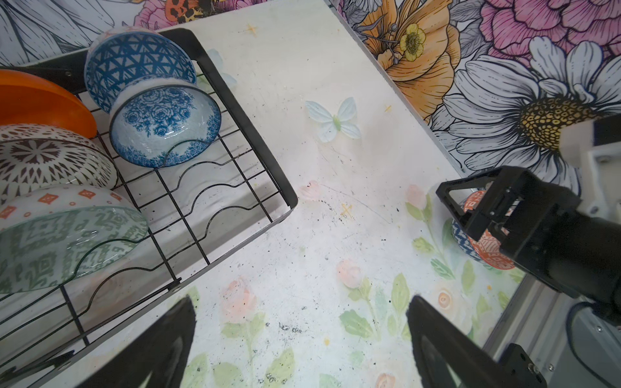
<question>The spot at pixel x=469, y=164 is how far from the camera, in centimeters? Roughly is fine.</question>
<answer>It's about 49cm away.</answer>
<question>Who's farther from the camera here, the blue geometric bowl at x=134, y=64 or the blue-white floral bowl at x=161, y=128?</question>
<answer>Looks like the blue-white floral bowl.</answer>
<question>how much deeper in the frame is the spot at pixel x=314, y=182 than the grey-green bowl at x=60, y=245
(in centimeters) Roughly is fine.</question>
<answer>Around 12cm, I think.</answer>
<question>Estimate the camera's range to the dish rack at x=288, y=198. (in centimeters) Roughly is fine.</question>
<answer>Roughly 29cm.</answer>
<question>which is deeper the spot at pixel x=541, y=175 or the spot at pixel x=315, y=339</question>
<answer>That would be the spot at pixel x=541, y=175.</answer>
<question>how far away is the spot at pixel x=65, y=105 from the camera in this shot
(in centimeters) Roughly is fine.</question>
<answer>Roughly 23cm.</answer>
